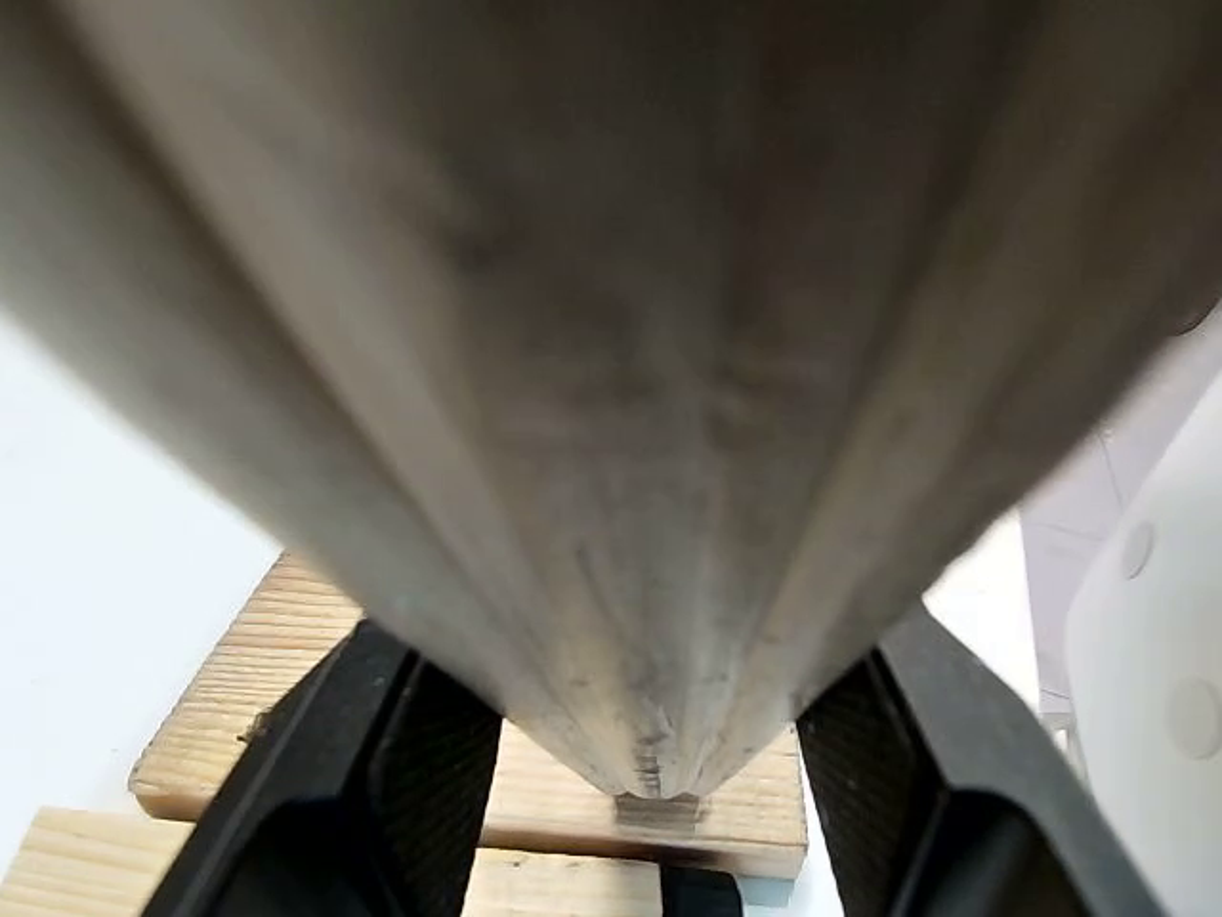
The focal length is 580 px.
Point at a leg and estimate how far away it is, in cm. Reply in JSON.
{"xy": [611, 346], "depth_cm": 3.8}
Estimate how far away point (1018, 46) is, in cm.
2.9
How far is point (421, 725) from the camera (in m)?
0.064
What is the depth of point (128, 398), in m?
0.043
